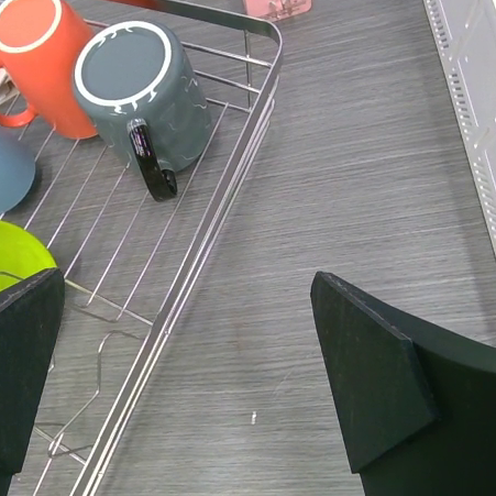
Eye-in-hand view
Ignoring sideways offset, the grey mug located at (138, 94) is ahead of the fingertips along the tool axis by 17 centimeters.
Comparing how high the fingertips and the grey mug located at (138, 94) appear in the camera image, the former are lower.
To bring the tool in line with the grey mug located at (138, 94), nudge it left.
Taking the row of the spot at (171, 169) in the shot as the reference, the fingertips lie below it.
